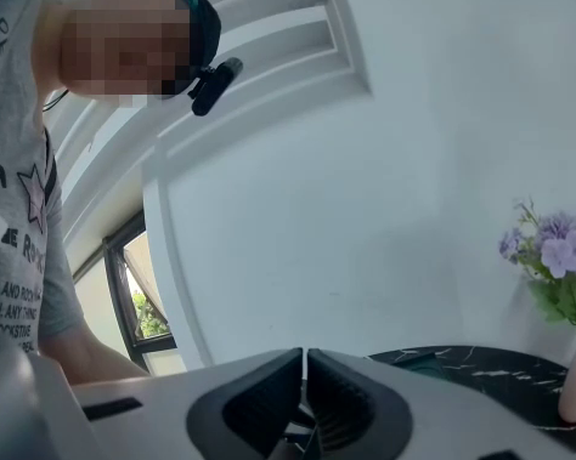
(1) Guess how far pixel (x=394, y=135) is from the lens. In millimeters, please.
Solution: The camera is 568 millimeters from pixel (x=394, y=135).
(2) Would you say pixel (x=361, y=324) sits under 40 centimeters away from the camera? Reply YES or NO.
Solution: NO
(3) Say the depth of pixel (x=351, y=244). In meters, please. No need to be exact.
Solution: Looks like 0.55 meters.
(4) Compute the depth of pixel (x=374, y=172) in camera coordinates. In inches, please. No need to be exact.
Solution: It's about 22 inches away.
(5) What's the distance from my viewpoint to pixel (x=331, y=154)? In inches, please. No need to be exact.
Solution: I'd say 24 inches.
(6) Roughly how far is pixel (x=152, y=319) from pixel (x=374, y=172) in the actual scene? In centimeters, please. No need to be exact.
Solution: approx 181 centimeters
